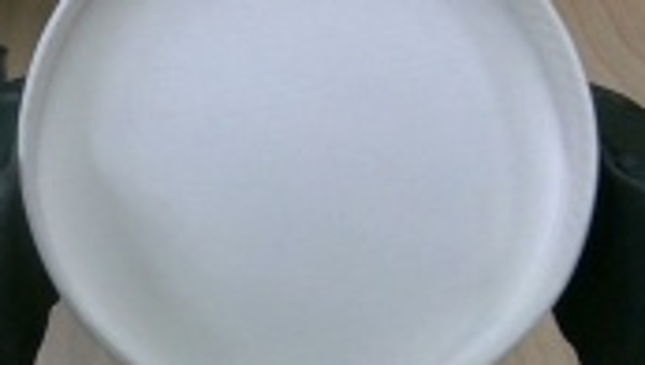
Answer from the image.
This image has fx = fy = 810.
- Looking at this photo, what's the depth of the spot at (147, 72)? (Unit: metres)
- ~0.078 m
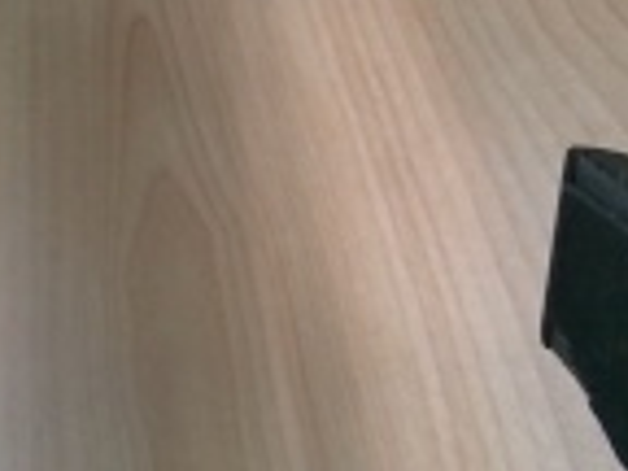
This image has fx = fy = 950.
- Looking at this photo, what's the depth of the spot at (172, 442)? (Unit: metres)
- ~0.211 m
